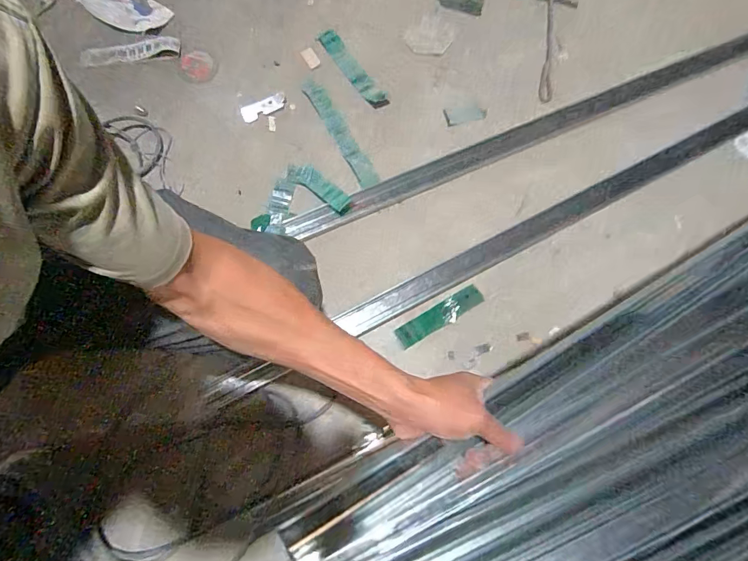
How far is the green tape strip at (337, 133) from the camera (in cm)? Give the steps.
Opposite edges: (308, 80), (372, 186)
Actual span ≈ 26.0 cm
Span in pixels = sqrt((372 - 308)^2 + (186 - 80)^2) = 124 px
Focal length ≈ 410 px
Distance = focal length * actual span / span in pixels = 410 * 26.0 / 124 = 86.0 cm
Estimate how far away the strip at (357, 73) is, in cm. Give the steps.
Opposite edges: (321, 32), (383, 107)
Actual span ≈ 21.1 cm
Span in pixels = sqrt((383 - 321)^2 + (107 - 32)^2) = 97 px
Distance = focal length * actual span / span in pixels = 410 * 21.1 / 97 = 89.2 cm
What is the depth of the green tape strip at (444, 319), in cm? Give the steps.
Opposite edges: (398, 342), (480, 291)
Actual span ≈ 18.1 cm
Span in pixels = sqrt((480 - 398)^2 + (342 - 291)^2) = 97 px
Distance = focal length * actual span / span in pixels = 410 * 18.1 / 97 = 76.5 cm
